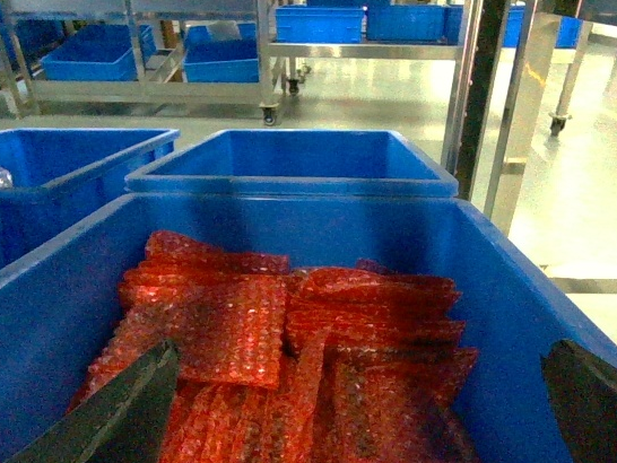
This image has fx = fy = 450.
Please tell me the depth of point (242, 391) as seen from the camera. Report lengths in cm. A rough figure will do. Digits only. 30
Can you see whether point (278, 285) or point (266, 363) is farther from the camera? point (278, 285)
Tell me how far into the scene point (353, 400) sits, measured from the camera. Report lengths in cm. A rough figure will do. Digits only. 31
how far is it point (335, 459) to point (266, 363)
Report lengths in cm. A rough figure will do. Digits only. 9
